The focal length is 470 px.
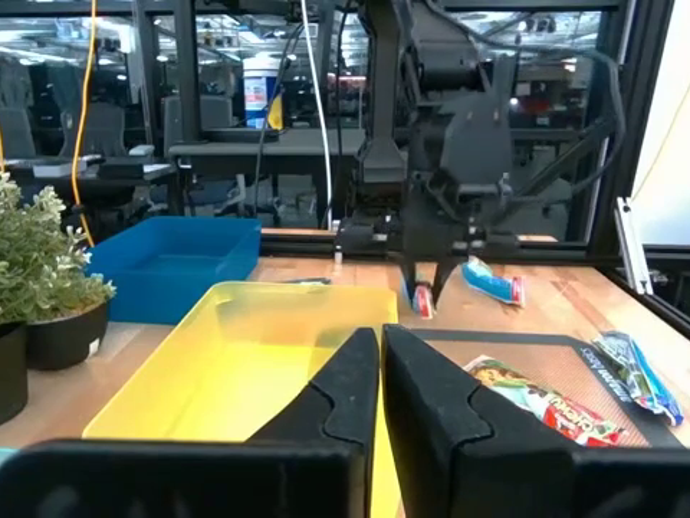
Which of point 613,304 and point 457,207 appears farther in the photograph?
point 613,304

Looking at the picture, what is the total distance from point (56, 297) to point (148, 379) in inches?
4.28

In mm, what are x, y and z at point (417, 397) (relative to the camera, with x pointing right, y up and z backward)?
(11, -22, -73)

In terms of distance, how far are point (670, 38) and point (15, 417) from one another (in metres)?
0.93

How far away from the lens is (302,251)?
0.79 metres

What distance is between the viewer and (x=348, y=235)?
0.76m

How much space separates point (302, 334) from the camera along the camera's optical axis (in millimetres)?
491

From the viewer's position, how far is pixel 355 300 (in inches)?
18.85

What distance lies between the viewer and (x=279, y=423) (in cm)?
6.1

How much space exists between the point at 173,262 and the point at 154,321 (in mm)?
222

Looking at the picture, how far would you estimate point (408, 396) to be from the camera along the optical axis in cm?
7.7

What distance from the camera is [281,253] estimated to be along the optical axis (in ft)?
2.62

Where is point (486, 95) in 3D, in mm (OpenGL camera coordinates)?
(119, 138, -401)

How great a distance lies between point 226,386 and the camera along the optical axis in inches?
16.39

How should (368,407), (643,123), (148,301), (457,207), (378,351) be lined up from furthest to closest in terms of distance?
(643,123)
(148,301)
(457,207)
(378,351)
(368,407)

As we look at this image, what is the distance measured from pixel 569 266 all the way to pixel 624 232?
3.69 inches

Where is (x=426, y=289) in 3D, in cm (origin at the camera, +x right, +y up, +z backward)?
(9.0, -3.5, -52.8)

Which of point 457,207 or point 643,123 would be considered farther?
point 643,123

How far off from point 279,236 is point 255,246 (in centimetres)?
9.5

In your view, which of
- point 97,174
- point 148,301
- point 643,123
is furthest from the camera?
point 97,174

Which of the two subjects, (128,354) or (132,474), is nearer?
(132,474)

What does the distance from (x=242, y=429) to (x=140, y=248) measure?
445 millimetres

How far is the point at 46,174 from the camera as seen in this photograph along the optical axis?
6.561 feet
